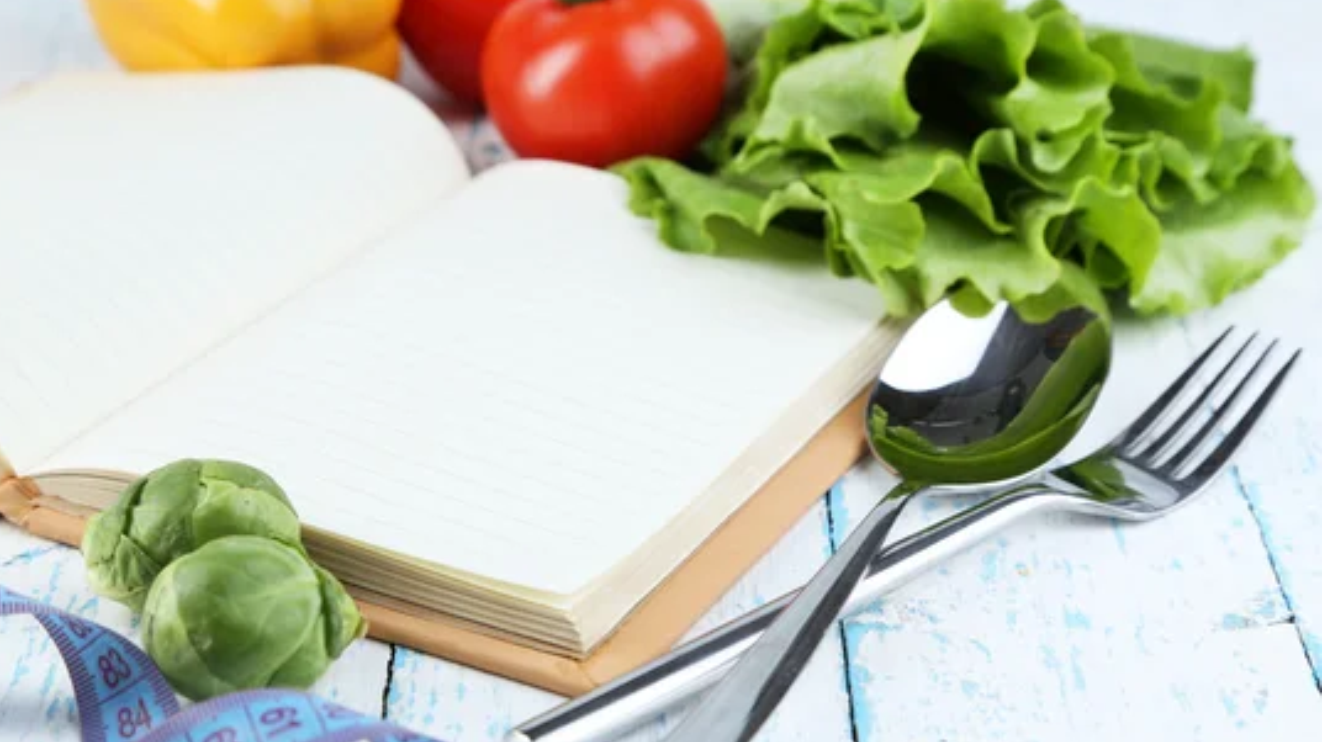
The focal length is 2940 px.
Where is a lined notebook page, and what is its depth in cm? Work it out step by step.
Pixel: (509, 385)
Opposite edges: (57, 459), (871, 326)
Size in pixels = √((871 - 57)² + (459 - 326)²) = 825 px
True size ≈ 17.1 cm
Depth = focal length × true size / size in pixels = 2940 × 17.1 / 825 = 60.9 cm
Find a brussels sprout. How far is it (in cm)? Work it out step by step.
Pixel: (247, 617)
Opposite edges: (144, 624), (358, 612)
Size in pixels = √((358 - 144)² + (624 - 612)²) = 214 px
True size ≈ 3.8 cm
Depth = focal length × true size / size in pixels = 2940 × 3.8 / 214 = 52.2 cm
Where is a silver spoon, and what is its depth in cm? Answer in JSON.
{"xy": [931, 447], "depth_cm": 60.1}
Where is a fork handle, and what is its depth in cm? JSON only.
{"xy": [743, 632], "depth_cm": 53.8}
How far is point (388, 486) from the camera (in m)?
0.57
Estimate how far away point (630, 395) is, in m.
0.60
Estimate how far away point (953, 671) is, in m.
0.55
